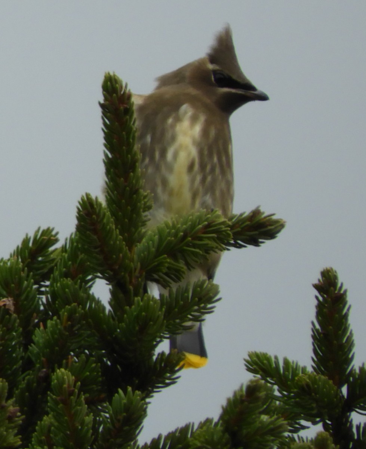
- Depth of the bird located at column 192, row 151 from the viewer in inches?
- 20.4 inches
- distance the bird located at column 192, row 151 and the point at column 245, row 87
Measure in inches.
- 2.6 inches
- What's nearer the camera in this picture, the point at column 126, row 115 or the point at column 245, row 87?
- The point at column 126, row 115
